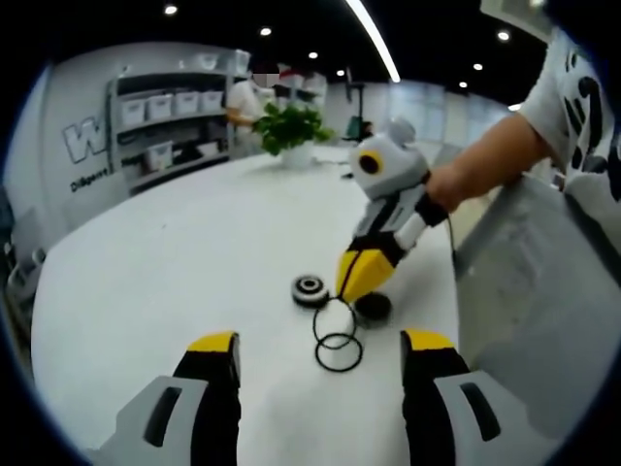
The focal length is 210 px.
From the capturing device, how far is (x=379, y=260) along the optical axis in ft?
0.538

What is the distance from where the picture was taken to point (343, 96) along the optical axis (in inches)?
174.12

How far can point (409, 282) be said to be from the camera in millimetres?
257

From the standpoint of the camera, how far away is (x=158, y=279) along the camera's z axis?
24.6cm

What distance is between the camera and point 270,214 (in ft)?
1.477

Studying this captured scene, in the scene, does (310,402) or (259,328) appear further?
(259,328)

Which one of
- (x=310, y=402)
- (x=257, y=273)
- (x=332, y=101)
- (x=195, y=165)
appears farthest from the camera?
(x=332, y=101)

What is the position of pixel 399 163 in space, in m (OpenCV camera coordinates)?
(0.083, -0.075, 0.184)

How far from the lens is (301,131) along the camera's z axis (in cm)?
77.2

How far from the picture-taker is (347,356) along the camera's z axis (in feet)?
0.553

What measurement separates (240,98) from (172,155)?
1151mm

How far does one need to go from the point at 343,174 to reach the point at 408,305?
0.668 m

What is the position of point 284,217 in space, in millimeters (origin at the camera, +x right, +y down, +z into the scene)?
(-67, -45, 431)

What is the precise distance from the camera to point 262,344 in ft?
0.586

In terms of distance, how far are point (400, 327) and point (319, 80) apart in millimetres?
5189

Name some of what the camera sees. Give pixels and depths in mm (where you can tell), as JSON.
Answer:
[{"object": "tabletop", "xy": [194, 244], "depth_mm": 337}, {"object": "pinched ring", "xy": [329, 314]}]

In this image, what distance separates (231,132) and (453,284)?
8.638 ft

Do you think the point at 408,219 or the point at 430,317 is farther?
the point at 430,317
